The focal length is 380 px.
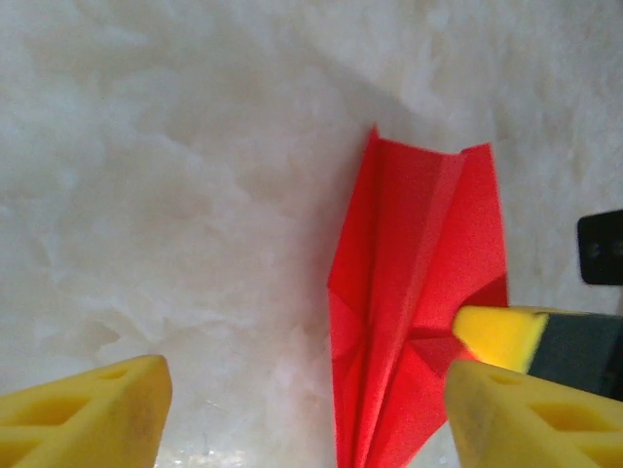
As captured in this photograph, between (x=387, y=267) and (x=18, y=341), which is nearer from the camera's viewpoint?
(x=18, y=341)

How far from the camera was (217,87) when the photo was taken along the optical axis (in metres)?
0.159

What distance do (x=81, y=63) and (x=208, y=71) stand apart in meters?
0.047

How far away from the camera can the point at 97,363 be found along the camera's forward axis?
0.138m

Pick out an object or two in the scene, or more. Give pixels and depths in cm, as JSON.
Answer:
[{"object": "plane", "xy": [409, 283], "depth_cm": 18.5}]

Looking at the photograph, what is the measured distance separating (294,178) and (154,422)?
0.410 feet

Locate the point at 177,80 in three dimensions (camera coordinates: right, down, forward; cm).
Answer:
(-5.0, -6.2, 15.0)

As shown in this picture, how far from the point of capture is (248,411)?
177 millimetres

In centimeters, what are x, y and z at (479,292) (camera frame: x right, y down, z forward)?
(8.9, 2.8, 19.5)

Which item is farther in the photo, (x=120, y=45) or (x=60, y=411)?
(x=120, y=45)

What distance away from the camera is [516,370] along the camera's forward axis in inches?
6.72

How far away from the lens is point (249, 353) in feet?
0.575

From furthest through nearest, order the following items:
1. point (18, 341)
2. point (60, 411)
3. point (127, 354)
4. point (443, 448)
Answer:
point (443, 448)
point (127, 354)
point (18, 341)
point (60, 411)

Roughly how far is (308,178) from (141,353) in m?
0.107

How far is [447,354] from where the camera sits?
7.43 inches

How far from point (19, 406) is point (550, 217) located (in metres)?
0.416

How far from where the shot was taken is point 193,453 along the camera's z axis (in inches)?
6.36

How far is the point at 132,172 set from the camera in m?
0.142
